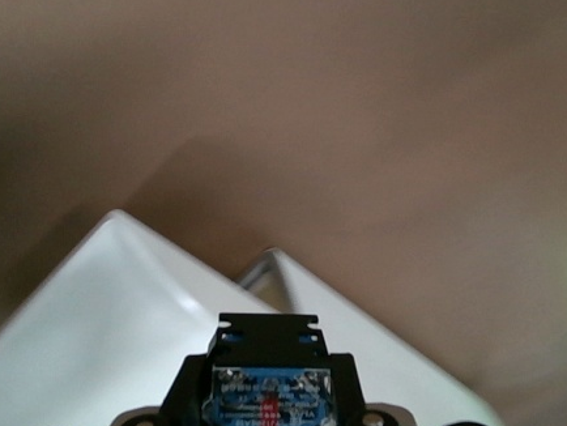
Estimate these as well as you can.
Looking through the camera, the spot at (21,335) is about 311 millimeters away.
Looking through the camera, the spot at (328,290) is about 433 millimeters away.
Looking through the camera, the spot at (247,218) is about 403 millimeters away.
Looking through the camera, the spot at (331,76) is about 356 millimeters away.
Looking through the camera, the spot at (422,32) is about 353 millimeters away.
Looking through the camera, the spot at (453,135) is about 403 millimeters away.
